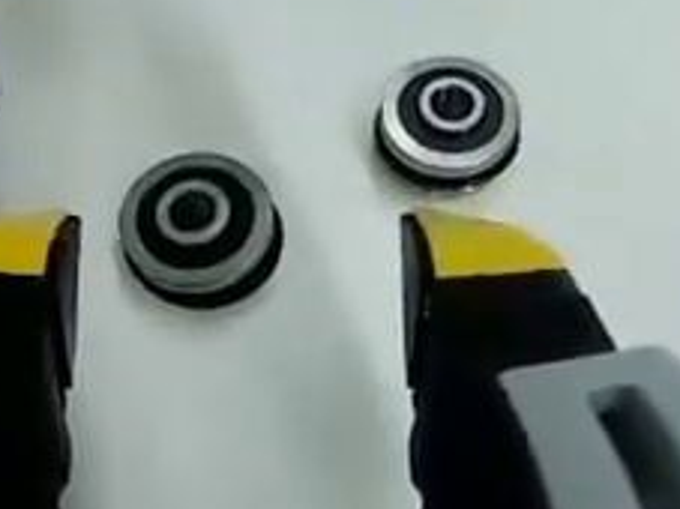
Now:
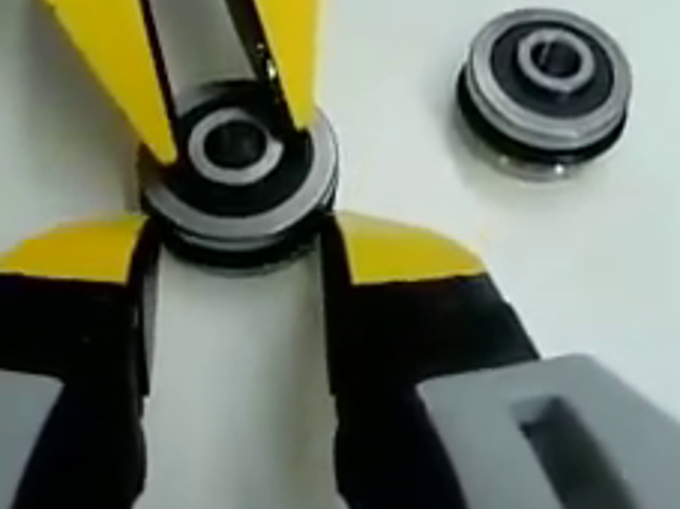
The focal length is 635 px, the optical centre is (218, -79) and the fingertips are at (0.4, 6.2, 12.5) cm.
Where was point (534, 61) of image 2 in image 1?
[433, 108]
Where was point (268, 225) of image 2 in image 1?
[227, 272]
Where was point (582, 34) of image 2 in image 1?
[474, 77]
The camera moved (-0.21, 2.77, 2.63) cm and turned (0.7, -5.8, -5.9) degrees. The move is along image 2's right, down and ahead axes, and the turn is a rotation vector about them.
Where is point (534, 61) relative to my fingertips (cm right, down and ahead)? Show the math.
Same point in image 1: (433, 108)
Lens distortion: significant, but it mostly cancels in the depth
With the camera's turn undone = (433, 108) rotated by (-0.7, 5.8, 5.9) degrees = (486, 149)
Parallax in y = 149 − 61 = 88 px
Pixels from centre = 149 − (-79) = 228 px
Depth = (focal length × move down − pixels from centre × move ahead) ÷ parallax = (635 × 2.77 − 228 × 2.63) ÷ 88 = (1758.95 − 599.64) ÷ 88 = 1159.31 ÷ 88 = 13.2 cm
Right of the camera ≈ 7.3 cm
Down from the camera ≈ 3.2 cm
Offset = (right, down, depth) − fingertips = (7.3, 3.2, 13.2) − (0.4, 6.2, 12.5) = (6.9, -3.0, 0.7) cm
Between the fingers? no
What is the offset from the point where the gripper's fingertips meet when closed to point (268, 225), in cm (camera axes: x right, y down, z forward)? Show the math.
Same point in image 1: (227, 272)
Lens distortion: too large to triangulate
Depth by eye ≈ 11.2 cm
Right of the camera ≈ 1.0 cm
Down from the camera ≈ 5.9 cm
Offset = (right, down, depth) − fingertips = (1.0, 5.9, 11.2) − (0.4, 6.2, 12.5) = (0.6, -0.3, -1.3) cm
Between the fingers? yes
